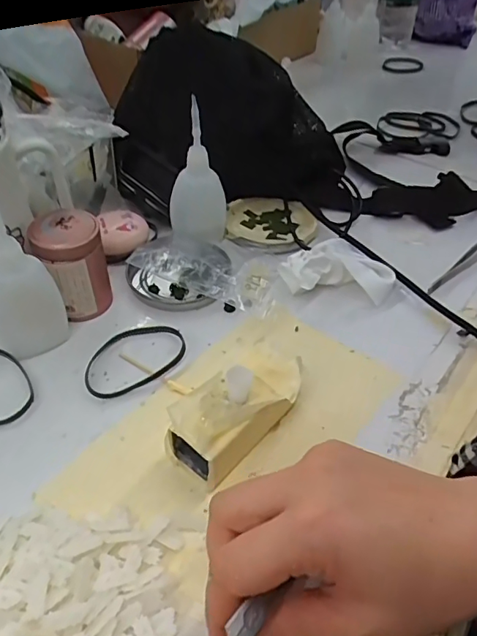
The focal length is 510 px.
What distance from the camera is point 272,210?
0.473 meters

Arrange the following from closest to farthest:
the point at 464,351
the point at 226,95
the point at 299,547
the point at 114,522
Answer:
the point at 299,547 → the point at 114,522 → the point at 464,351 → the point at 226,95

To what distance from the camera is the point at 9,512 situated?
262 millimetres

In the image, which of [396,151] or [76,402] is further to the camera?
[396,151]

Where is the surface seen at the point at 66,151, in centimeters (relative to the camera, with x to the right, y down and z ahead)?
(-13.7, -13.3, 40.6)

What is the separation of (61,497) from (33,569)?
0.046 meters

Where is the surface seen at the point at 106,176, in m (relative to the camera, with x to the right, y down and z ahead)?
(-0.115, -0.124, 0.445)

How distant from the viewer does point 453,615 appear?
189 mm

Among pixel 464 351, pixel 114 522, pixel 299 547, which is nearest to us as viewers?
pixel 299 547

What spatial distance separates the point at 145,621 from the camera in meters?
0.221

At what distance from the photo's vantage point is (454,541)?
0.625 feet

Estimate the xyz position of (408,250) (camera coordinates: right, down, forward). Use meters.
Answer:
(0.149, -0.059, 0.446)

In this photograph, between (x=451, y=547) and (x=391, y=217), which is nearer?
(x=451, y=547)

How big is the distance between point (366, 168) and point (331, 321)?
9.48 inches

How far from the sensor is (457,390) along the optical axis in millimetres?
324

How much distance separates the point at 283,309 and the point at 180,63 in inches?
8.95

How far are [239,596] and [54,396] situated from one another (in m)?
0.174

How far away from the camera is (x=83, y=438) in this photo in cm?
29.3

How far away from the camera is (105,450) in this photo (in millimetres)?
289

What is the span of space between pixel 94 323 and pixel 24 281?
0.223 ft

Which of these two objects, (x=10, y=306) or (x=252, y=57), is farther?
(x=252, y=57)

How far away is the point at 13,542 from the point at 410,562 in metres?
0.179

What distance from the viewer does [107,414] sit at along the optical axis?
30.4 centimetres
